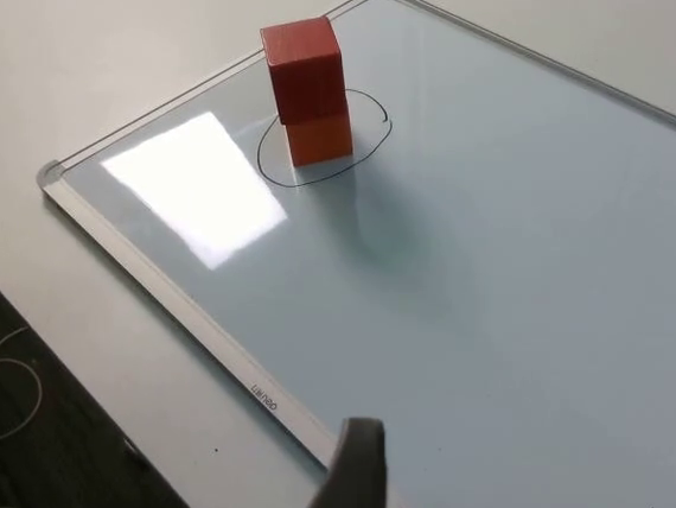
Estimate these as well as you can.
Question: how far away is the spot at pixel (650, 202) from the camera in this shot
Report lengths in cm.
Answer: approx. 51.8 cm

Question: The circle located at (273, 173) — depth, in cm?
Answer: approx. 56.4 cm

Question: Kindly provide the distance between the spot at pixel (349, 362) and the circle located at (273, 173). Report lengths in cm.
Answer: approx. 18.8 cm

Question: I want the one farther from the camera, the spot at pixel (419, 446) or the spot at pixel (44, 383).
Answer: the spot at pixel (44, 383)

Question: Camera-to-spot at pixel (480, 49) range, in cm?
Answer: approx. 66.2 cm

